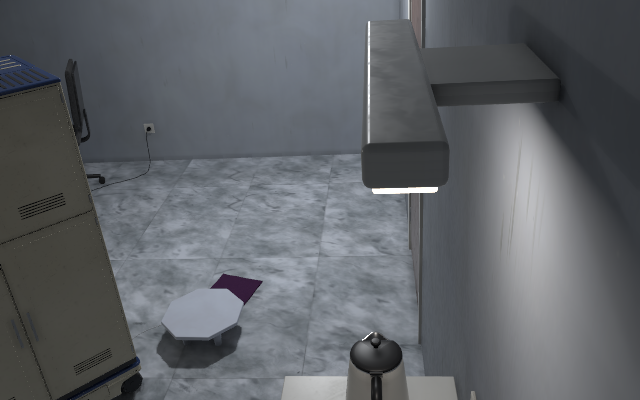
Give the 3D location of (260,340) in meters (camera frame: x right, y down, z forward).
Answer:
(-0.298, 0.704, 2.960)

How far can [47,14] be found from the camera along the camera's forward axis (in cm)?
460.9

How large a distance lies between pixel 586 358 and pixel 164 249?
349.5 centimetres

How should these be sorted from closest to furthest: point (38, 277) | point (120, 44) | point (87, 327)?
point (38, 277) < point (87, 327) < point (120, 44)

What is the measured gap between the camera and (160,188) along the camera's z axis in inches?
182.11

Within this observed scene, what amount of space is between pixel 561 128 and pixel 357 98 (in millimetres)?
4202

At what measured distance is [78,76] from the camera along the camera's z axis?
451.3 cm

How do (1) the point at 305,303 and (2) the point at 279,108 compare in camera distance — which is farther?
(2) the point at 279,108

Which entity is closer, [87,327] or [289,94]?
[87,327]

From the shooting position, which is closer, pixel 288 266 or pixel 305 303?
pixel 305 303

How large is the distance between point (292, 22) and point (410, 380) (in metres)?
3.497

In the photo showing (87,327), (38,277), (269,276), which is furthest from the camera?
(269,276)

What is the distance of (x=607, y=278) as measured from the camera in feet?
1.605

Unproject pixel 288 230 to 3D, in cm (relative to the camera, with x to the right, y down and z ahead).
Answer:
(-20.9, 20.2, 391.0)

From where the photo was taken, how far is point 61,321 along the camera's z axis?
233.8 centimetres

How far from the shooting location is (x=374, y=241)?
371.4cm

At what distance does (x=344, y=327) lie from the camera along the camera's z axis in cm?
300.4

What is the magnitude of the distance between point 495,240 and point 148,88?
4335 millimetres

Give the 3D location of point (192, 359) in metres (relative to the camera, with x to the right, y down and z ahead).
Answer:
(-0.620, 0.776, 2.871)

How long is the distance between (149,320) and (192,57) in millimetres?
2337

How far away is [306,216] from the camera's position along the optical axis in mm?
4062

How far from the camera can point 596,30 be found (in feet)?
1.637

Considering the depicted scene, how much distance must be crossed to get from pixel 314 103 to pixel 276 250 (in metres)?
1.559
